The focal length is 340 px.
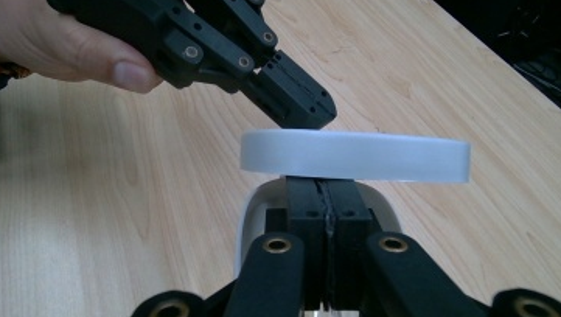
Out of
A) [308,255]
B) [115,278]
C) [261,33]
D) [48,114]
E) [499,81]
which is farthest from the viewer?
[499,81]

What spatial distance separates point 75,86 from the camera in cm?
31.3

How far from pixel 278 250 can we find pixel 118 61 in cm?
11.4

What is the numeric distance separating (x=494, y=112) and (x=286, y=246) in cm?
39.7

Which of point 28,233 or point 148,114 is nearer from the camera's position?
point 28,233

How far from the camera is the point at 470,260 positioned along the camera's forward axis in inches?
10.25

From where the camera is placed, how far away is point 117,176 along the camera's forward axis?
26.4 cm

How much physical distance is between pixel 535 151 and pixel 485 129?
0.054 metres

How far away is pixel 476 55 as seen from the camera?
442 mm

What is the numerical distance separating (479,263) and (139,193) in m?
0.270

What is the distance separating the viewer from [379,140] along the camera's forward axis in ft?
0.284

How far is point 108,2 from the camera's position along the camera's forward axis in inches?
5.11

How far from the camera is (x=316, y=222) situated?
0.076 m

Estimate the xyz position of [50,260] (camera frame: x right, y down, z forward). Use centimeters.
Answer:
(-15.0, 6.7, 22.0)

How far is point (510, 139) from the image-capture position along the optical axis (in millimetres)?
352

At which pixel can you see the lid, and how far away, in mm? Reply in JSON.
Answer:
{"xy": [355, 157], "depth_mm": 88}

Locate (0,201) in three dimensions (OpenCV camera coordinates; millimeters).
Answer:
(-197, 30, 240)

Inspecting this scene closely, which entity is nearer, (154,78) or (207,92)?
(154,78)
